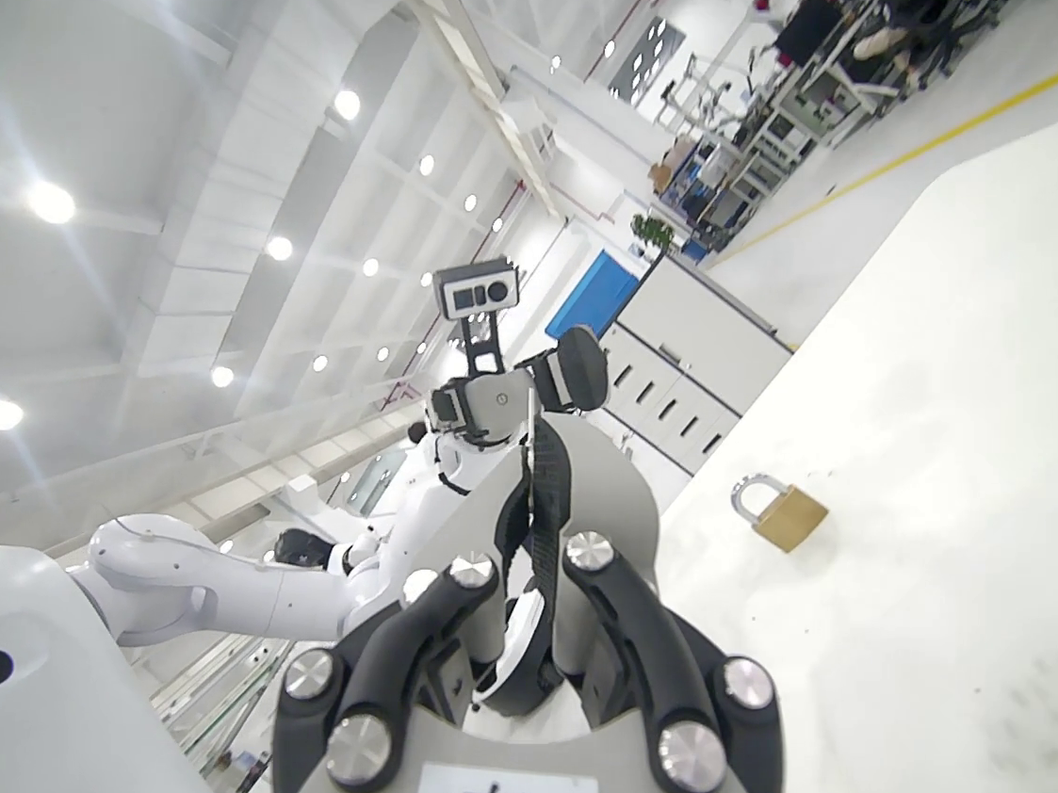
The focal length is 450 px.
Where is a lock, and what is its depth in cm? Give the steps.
Position in the image: (786, 517)
Edges: (757, 533), (792, 484)
Apparent span = √((792 - 757)² + (533 - 484)²) = 60 px
Physical span ≈ 4.4 cm
Depth = focal length × physical span / apparent span = 450 × 4.4 / 60 = 33.0 cm
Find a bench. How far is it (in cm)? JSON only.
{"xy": [984, 347], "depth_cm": 27.7}
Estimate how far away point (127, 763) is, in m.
0.304
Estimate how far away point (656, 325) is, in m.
2.446
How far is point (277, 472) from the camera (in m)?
5.628
